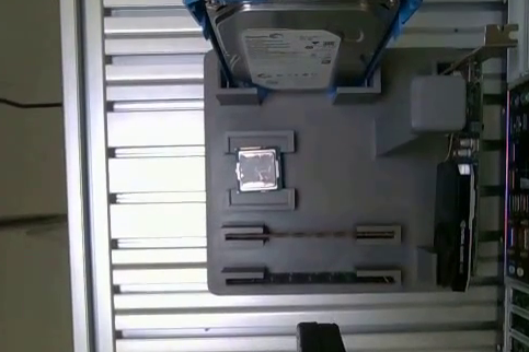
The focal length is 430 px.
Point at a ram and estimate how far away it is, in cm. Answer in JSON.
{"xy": [309, 276], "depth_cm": 36.6}
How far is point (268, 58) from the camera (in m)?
0.28
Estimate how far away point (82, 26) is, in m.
0.36
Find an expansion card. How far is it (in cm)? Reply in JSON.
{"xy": [453, 226], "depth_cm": 30.1}
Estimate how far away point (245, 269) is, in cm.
36.3
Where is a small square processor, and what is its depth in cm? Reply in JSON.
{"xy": [256, 168], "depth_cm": 35.1}
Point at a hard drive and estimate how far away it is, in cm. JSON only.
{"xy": [298, 44], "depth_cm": 25.9}
